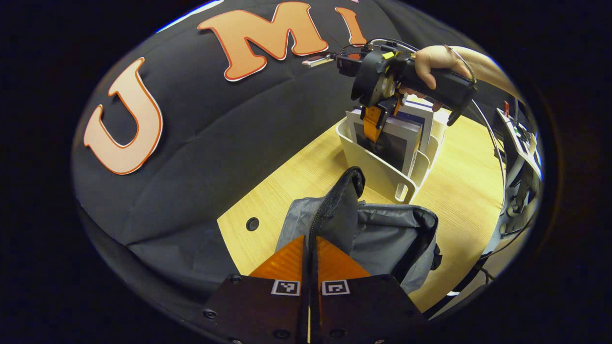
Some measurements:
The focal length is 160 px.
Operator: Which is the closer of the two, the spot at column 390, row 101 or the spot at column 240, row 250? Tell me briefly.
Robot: The spot at column 390, row 101, I think.
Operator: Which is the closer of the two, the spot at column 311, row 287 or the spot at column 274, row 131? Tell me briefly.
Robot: The spot at column 311, row 287, I think.
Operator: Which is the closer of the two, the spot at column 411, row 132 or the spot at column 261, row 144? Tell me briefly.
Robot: The spot at column 411, row 132, I think.
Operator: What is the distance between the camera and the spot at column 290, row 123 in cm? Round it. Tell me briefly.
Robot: Approximately 53 cm.
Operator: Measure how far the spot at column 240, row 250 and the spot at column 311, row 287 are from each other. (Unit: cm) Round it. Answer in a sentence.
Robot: My estimate is 50 cm.
